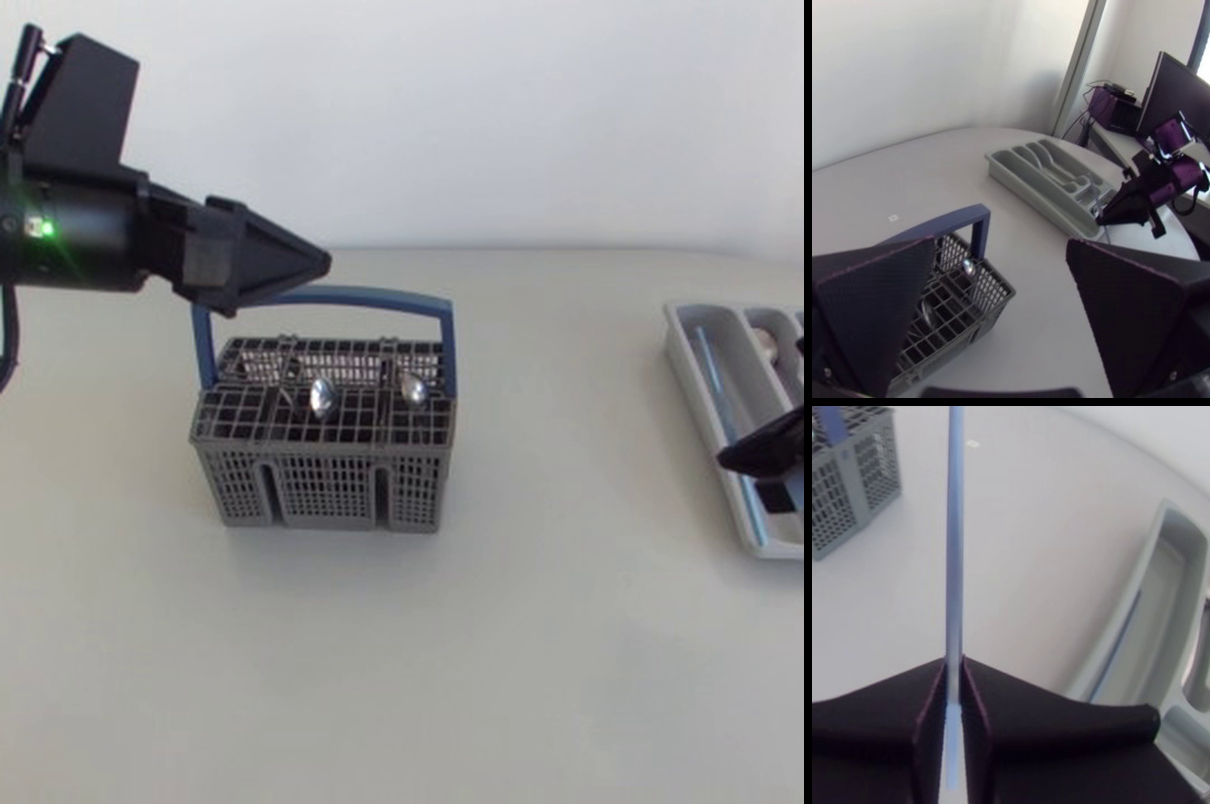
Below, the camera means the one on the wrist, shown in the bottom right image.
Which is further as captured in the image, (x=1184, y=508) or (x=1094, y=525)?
(x=1184, y=508)

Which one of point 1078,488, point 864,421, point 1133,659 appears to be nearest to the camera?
point 864,421

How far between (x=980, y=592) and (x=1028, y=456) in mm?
252

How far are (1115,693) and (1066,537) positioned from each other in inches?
7.32

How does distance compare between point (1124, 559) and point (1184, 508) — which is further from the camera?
point (1184, 508)

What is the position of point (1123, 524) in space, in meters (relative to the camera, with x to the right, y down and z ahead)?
(0.160, -0.108, 0.369)

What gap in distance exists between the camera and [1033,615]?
11.00 inches

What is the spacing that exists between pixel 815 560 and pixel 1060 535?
0.933 feet

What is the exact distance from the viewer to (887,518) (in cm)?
30.1

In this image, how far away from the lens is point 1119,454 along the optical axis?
0.47m

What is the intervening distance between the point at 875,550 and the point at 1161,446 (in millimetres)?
583

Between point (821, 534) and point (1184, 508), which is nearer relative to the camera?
point (821, 534)

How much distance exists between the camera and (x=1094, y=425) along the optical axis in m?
0.51

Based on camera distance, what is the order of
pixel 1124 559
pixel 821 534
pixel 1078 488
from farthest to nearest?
pixel 1078 488
pixel 1124 559
pixel 821 534

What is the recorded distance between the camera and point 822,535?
241 millimetres

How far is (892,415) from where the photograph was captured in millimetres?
220

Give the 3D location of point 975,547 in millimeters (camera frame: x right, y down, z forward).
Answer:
(-37, -61, 303)

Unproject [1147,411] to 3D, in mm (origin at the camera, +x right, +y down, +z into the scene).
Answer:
(300, -375, 438)

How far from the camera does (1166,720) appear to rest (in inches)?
9.16

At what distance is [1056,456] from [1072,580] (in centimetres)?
23.4

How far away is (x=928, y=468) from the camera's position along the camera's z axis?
1.152 feet

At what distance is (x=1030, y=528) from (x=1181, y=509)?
0.705 ft

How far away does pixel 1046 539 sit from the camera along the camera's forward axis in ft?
1.07
